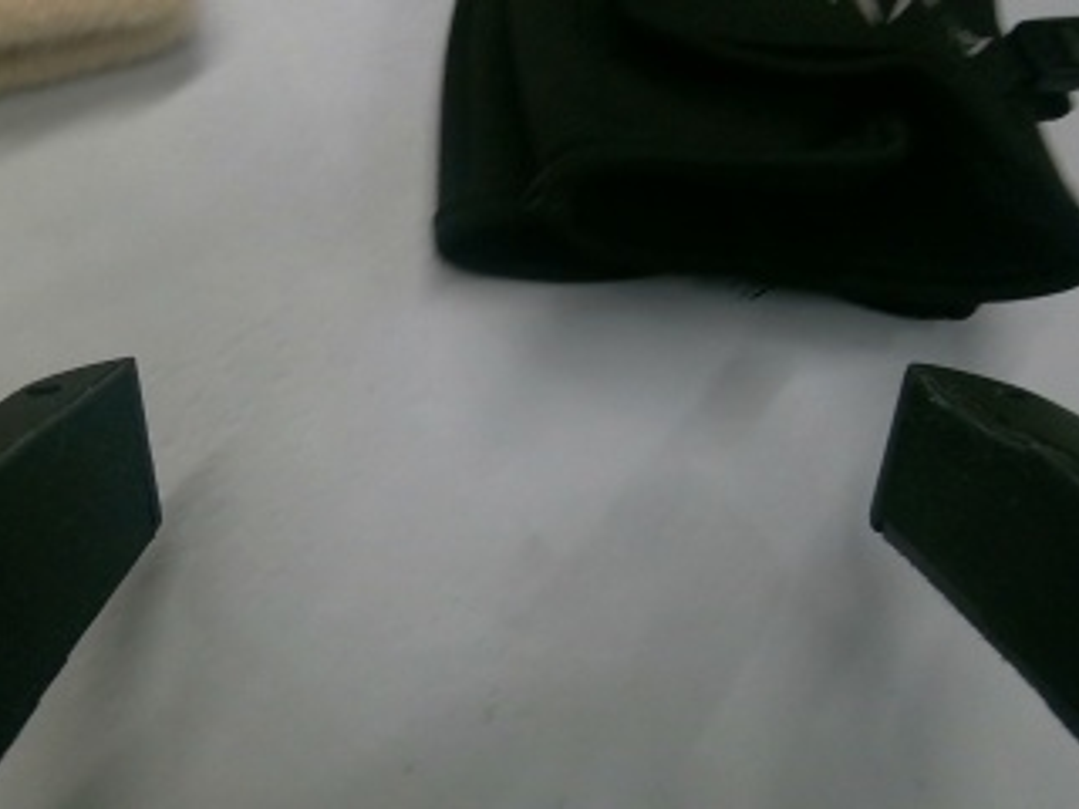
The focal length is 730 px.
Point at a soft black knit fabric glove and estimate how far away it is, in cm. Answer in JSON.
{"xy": [770, 143], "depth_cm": 10.0}
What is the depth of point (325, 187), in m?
0.130
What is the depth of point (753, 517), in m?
0.110
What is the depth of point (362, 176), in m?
0.132
